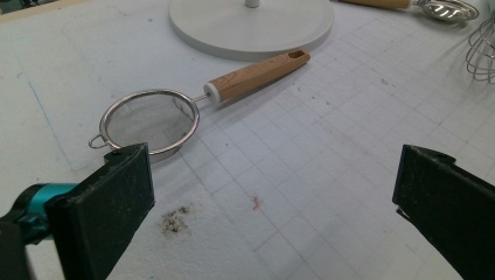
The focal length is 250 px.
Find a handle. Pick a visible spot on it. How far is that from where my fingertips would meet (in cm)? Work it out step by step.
Where the fingertips would meet: at (269, 156), depth ≈ 11.4 cm
Handle: at (251, 77), depth ≈ 22.4 cm
Forward = object depth − fingertip depth = 22.4 − 11.4 = 11.0 cm
Right of the fingertips ≈ -0.6 cm
Down from the fingertips ≈ -6.2 cm
Total distance = √(forward² + right² + down²) = √(11.0² + (-0.6)² + (-6.2)²) = 12.6 cm
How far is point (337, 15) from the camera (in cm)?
33.7
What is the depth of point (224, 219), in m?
0.167
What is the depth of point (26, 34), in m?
0.288
